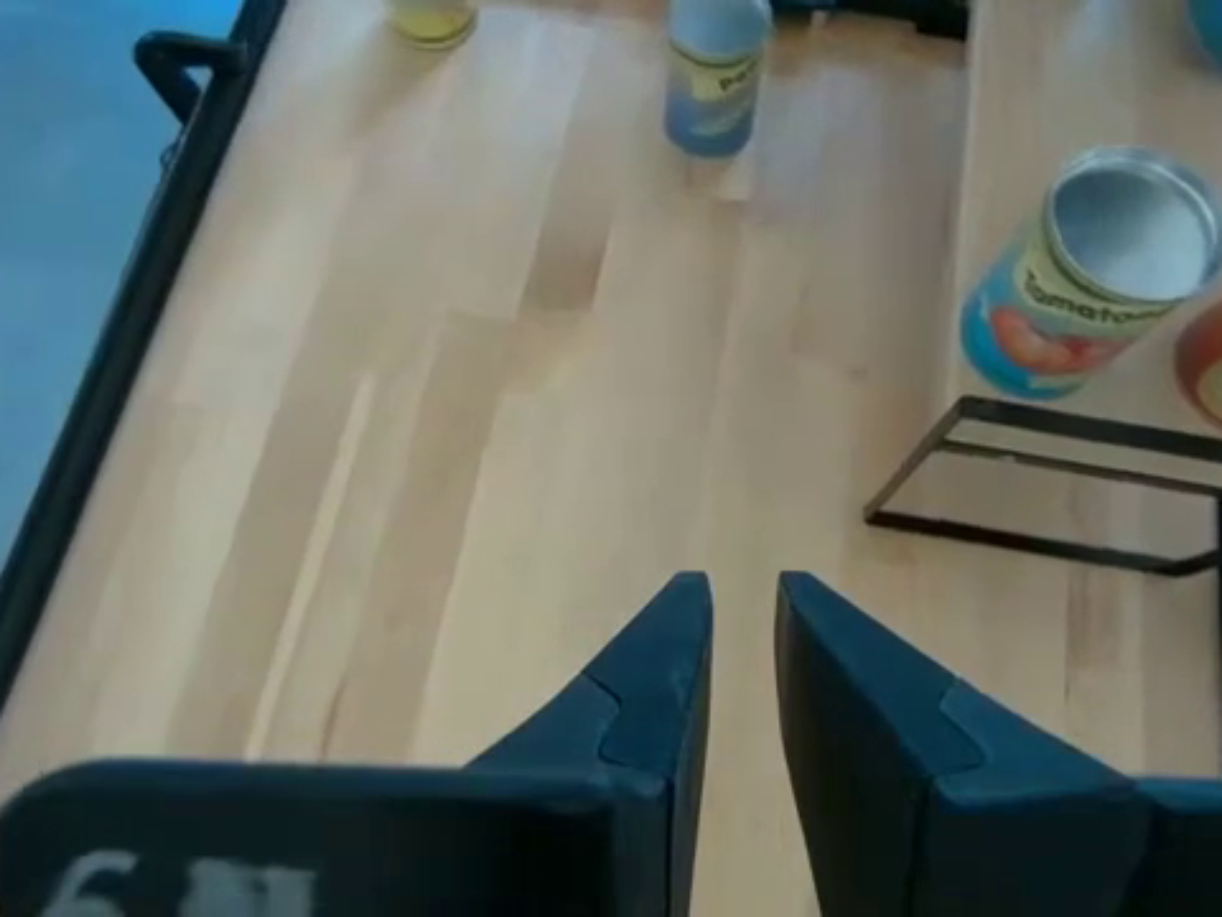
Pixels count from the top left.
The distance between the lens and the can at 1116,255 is 12 inches.
